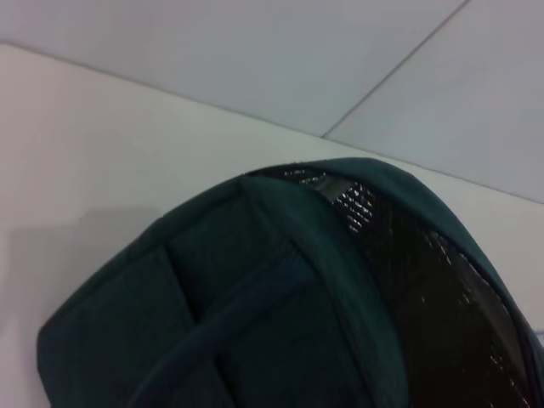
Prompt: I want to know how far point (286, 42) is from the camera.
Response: ~429 mm.

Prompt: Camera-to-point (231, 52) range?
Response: ~426 mm.

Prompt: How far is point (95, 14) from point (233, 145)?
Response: ~156 mm.

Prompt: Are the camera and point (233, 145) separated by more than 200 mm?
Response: Yes.

